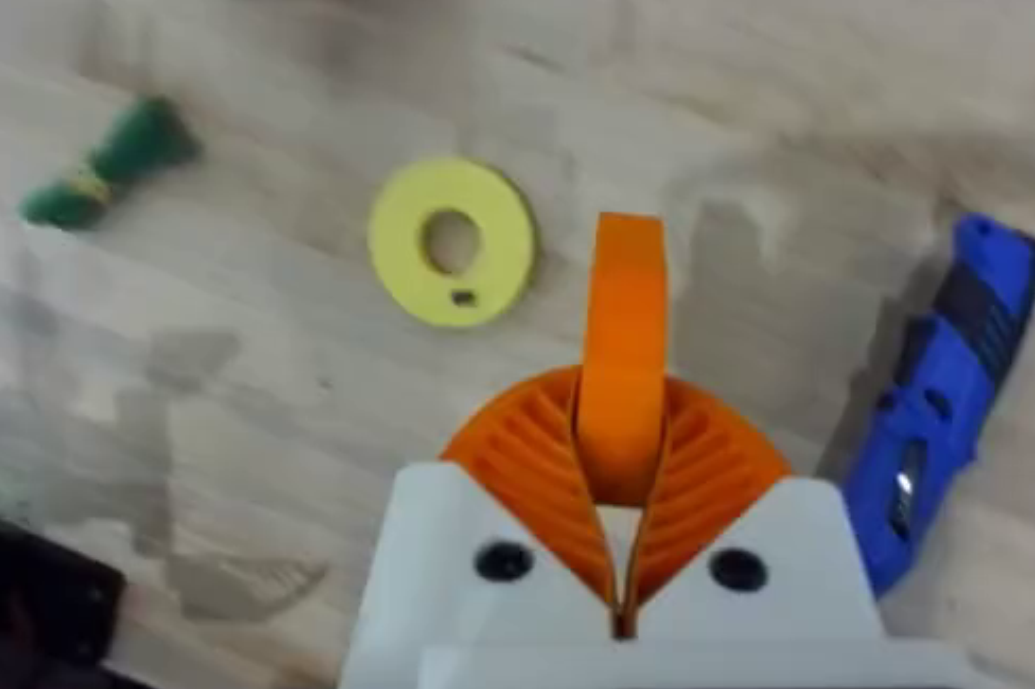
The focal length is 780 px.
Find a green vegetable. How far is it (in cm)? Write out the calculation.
Location: (111, 162)
Opposite edges: (30, 219), (180, 119)
Size in the image = sqrt((180 - 30)^2 + (219 - 119)^2) = 180 px
Actual size: about 9.8 cm
Depth = focal length * actual size / size in the image = 780 * 9.8 / 180 = 42.5 cm
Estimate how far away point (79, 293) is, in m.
0.47
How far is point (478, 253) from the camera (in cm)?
42.9
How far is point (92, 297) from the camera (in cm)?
46.7
